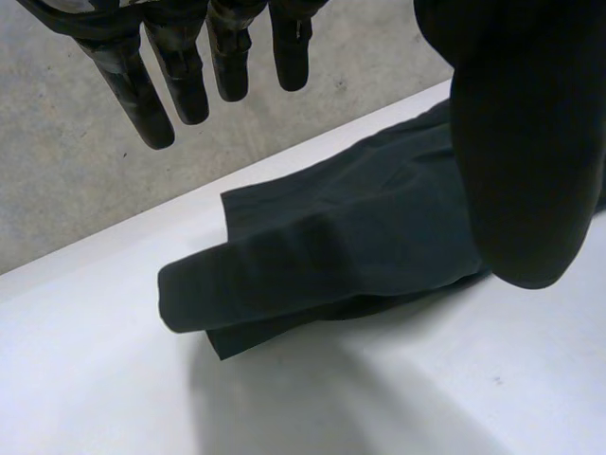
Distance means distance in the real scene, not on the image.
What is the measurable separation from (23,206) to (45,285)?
0.594ft

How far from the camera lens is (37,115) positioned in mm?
558

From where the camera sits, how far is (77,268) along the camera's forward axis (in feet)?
1.644

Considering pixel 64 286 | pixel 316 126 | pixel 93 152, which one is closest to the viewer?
pixel 64 286

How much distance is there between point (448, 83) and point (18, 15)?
30.28 inches

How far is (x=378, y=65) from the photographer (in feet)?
2.484

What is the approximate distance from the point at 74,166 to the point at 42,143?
0.053m

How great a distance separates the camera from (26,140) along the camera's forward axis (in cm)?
56.2

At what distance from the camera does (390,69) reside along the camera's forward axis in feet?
2.528

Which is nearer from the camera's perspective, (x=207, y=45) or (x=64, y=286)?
(x=64, y=286)

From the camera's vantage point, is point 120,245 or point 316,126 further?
point 316,126

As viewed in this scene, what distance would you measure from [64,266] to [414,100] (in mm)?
689

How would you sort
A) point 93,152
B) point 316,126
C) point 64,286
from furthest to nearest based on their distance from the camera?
point 316,126
point 93,152
point 64,286

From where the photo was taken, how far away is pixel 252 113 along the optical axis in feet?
2.245

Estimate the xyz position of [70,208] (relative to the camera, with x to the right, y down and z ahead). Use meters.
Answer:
(-0.386, -0.037, 0.611)

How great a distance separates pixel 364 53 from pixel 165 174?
45.2 cm

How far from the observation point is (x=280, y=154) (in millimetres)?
707

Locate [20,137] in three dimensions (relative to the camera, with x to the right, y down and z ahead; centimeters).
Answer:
(-43.0, -14.1, 55.8)

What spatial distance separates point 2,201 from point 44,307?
26.3cm

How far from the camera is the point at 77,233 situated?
62.5 centimetres

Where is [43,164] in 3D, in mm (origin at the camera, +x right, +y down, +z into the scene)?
(-410, -104, 579)

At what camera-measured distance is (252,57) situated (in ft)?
2.153
